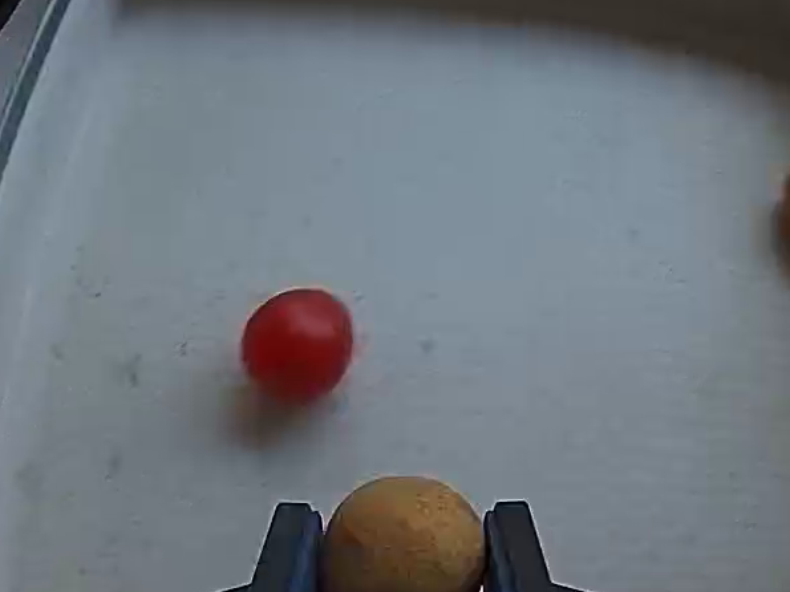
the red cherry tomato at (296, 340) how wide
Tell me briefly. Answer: 0.9 inches
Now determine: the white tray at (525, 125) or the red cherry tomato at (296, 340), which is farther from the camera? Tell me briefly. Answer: I think the white tray.
